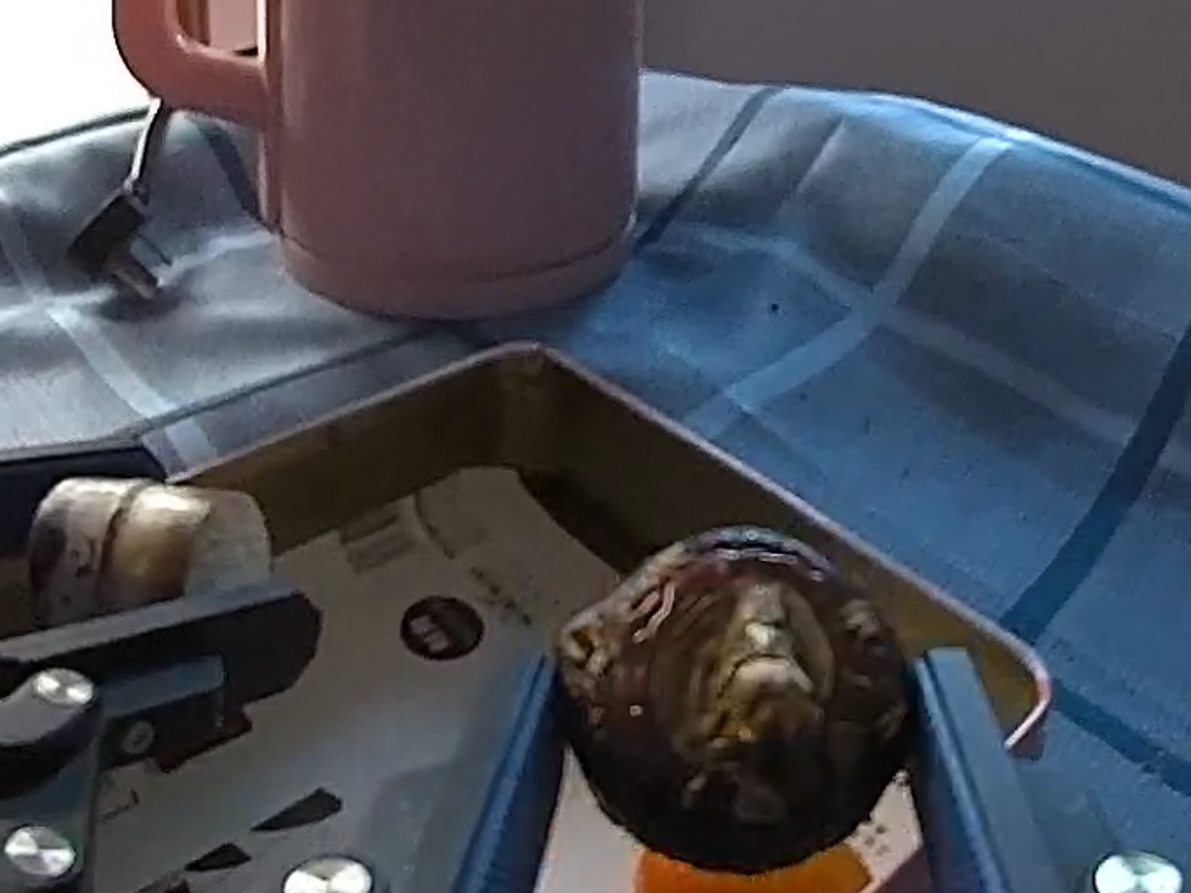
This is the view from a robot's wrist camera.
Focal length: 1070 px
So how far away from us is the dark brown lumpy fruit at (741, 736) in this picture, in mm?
103mm from the camera.
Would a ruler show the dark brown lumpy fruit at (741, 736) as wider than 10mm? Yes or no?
Yes.
